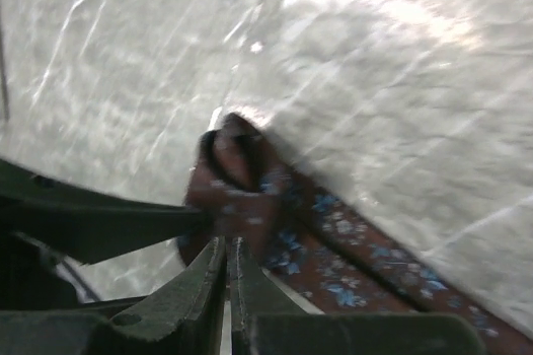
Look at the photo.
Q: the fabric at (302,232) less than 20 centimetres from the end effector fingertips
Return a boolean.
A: True
